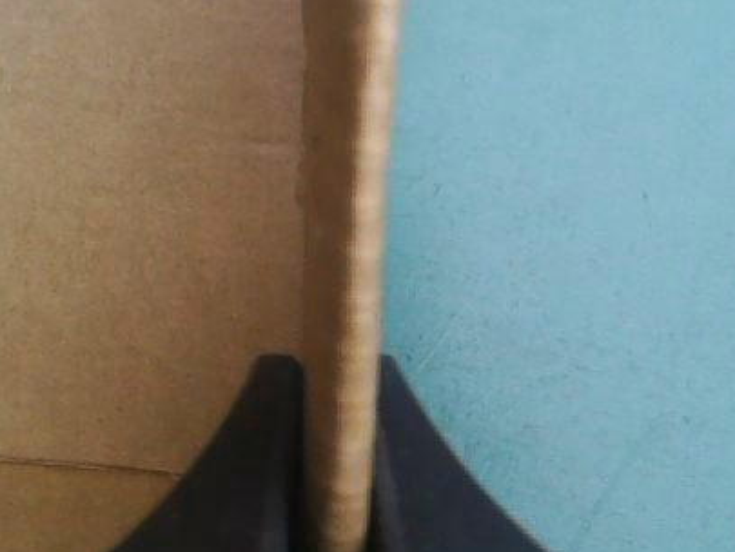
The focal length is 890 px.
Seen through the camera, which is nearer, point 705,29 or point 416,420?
point 416,420

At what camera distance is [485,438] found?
35.7cm

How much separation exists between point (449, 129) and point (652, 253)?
0.095 m

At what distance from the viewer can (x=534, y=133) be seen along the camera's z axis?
37.7 cm

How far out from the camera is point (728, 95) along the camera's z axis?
0.379 m

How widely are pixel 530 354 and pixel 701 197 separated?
3.75 inches

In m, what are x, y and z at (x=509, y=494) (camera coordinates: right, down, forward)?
(0.053, 0.082, 0.353)

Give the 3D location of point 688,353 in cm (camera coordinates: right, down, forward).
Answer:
(12.3, 2.9, 36.1)

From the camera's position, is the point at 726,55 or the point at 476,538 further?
the point at 726,55

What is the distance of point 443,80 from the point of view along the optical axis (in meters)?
0.381

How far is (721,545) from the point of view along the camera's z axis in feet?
1.147

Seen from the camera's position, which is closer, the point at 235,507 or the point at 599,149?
the point at 235,507

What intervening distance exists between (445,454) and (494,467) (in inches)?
10.55

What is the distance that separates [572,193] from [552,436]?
9.7 centimetres

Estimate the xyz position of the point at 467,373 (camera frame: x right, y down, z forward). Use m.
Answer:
(0.039, 0.038, 0.361)

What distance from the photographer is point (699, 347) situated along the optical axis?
1.186 ft

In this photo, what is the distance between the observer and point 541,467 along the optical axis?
13.97 inches

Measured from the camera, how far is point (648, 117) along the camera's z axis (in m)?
0.377

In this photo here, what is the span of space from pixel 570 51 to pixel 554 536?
19.5 cm

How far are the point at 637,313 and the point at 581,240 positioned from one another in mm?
35

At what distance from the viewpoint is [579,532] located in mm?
351
